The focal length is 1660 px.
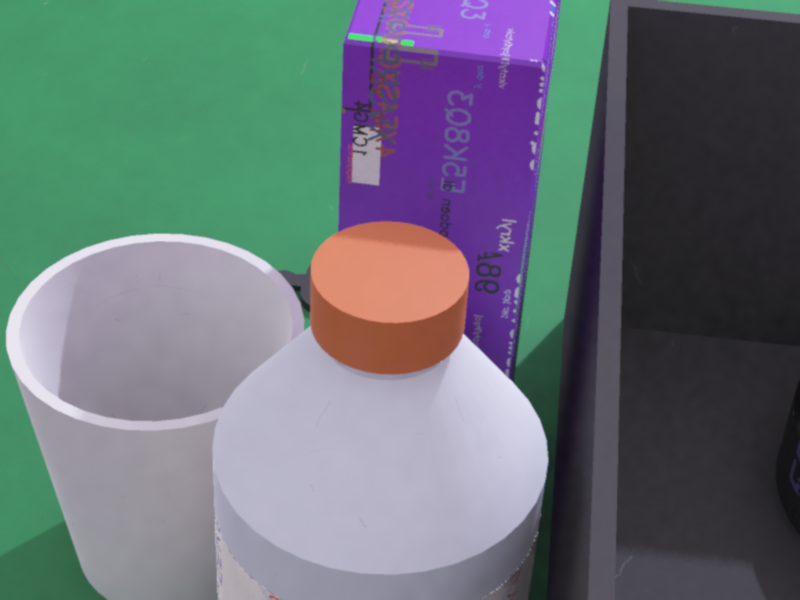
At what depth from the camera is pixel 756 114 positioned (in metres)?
0.48

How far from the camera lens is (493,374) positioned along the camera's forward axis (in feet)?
1.10

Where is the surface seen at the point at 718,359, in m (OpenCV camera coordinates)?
(0.101, 0.019, 0.525)

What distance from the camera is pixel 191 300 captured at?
44.3 cm

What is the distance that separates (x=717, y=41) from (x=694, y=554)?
14.3cm

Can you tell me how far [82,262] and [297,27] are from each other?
10.44 inches

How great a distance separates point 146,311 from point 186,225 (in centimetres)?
12.8

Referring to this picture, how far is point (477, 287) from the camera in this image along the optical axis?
36.3cm

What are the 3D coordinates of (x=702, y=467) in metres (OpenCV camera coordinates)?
(0.089, 0.049, 0.488)

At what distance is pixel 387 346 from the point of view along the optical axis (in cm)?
30.6

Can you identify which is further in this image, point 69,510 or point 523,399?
point 69,510

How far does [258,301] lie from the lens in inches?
17.00

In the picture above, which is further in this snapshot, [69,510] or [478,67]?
[69,510]

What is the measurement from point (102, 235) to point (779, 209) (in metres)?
0.23

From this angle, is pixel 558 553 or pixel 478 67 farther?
pixel 558 553

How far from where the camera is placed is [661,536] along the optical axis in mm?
467

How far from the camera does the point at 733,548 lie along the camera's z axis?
0.47 meters
